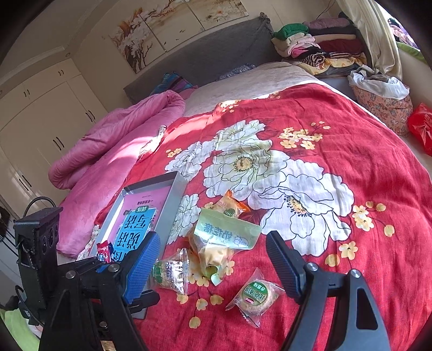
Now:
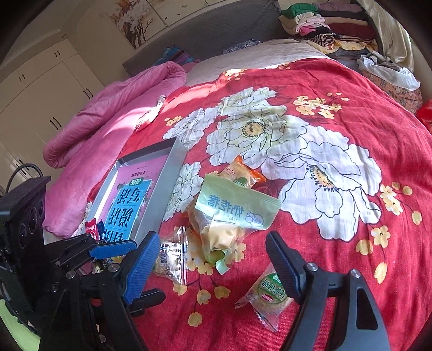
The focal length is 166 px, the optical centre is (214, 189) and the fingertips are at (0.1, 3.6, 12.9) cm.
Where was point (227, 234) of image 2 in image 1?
[218, 253]
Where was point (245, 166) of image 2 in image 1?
[233, 199]
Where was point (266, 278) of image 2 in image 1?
[248, 286]
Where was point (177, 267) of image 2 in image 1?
[180, 280]
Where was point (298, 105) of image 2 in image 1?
[283, 139]
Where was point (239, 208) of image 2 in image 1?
[228, 233]
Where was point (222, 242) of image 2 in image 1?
[215, 260]
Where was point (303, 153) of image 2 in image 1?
[282, 186]
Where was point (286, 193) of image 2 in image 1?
[266, 220]
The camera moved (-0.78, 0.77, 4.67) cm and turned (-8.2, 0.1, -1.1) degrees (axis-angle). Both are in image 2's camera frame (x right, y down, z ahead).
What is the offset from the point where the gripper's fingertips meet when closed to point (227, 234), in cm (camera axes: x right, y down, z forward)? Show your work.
Same point in image 1: (218, 253)
Lens distortion: small
Without the rotation = (218, 253) rotated by (8.2, -0.1, 1.1) degrees = (217, 227)
Disparity in x = 217 - 227 = -10 px
Pixels from centre = 217 - 214 = 3 px
Depth = (focal length * move right - pixels from centre * move ahead) / disparity = (166 * (-0.78) - 3 * 4.67) / (-10) = (-129.48 - 14.01) / (-10) = -143.49 / (-10) = 14.3 cm
Right of the camera = (x - centre x) * depth / focal length = (227 - 214) * 14.3 / 166 = 1.1 cm
Down from the camera = (y - centre y) * depth / focal length = (234 - 189) * 14.3 / 166 = 3.9 cm
Offset = (right, down, depth) - fingertips = (1.1, 3.9, 14.3) - (0.1, 3.6, 12.9) = (1.0, 0.3, 1.4) cm
Would closing now pinch that exact spot? maybe
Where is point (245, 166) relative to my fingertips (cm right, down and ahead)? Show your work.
Same point in image 1: (233, 199)
Lens distortion: small
Without the rotation = (233, 199) rotated by (8.2, -0.1, 1.1) degrees = (233, 176)
Disparity in x = 233 - 245 = -12 px
Pixels from centre = 233 - 214 = 19 px
Depth = (focal length * move right - pixels from centre * move ahead) / disparity = (166 * (-0.78) - 19 * 4.67) / (-12) = (-129.48 - 88.73) / (-12) = -218.21 / (-12) = 18.2 cm
Right of the camera = (x - centre x) * depth / focal length = (245 - 214) * 18.2 / 166 = 3.4 cm
Down from the camera = (y - centre y) * depth / focal length = (166 - 189) * 18.2 / 166 = -2.5 cm
Offset = (right, down, depth) - fingertips = (3.4, -2.5, 18.2) - (0.1, 3.6, 12.9) = (3.3, -6.1, 5.3) cm
Would closing now pinch that exact spot? no
